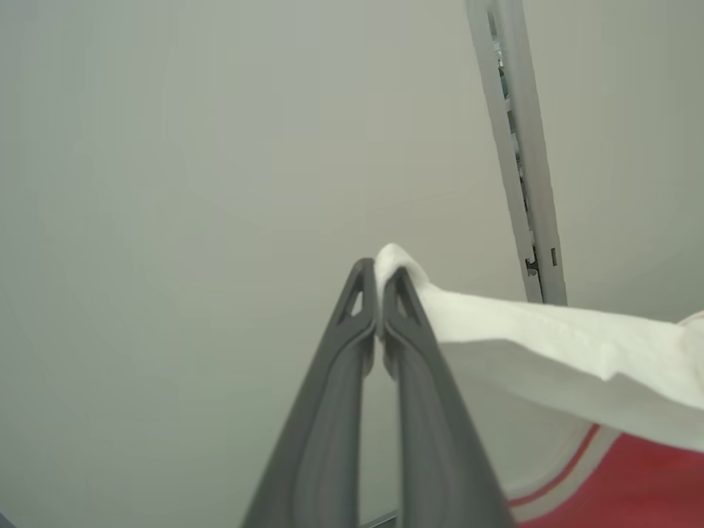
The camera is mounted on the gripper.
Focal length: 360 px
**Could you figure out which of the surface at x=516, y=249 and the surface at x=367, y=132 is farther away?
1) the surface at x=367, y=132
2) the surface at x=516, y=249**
2) the surface at x=516, y=249

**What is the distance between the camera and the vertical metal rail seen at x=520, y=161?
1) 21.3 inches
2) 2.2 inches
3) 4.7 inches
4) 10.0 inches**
1) 21.3 inches

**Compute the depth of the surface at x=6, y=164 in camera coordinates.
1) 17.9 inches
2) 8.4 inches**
1) 17.9 inches

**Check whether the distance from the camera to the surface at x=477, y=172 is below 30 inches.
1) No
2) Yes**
2) Yes

